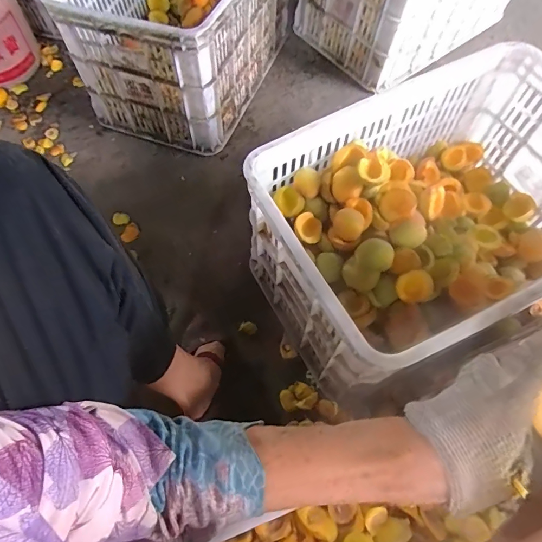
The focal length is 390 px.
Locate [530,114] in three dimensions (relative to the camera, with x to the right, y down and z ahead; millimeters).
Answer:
(417, -252, 685)

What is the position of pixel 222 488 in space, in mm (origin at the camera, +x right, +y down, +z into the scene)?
(-36, 159, 273)

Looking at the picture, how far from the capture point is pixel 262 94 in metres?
1.059

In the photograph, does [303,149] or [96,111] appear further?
[96,111]

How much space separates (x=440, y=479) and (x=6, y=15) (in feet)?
4.065

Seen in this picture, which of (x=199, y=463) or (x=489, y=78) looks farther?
(x=489, y=78)

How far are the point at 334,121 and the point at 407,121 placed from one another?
0.524 feet

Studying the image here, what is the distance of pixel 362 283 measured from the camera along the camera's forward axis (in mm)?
600

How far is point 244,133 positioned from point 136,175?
0.967 feet

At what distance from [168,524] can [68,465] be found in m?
0.104

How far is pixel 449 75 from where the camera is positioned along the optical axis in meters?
0.651

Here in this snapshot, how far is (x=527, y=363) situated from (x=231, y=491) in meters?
0.208

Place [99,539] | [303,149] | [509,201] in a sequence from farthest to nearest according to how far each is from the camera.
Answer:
[509,201] > [303,149] > [99,539]

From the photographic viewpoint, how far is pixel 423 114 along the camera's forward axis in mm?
691

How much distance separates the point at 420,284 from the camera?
0.584 metres

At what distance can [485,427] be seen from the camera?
22.8 centimetres

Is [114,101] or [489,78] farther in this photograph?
[114,101]

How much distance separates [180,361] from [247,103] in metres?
0.759

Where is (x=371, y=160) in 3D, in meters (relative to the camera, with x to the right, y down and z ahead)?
(0.145, -0.162, 0.600)

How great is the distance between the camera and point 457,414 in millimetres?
234

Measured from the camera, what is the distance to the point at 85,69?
2.759ft

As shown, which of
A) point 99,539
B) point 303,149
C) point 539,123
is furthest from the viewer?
point 539,123

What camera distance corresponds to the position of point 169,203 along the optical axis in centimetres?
105.2
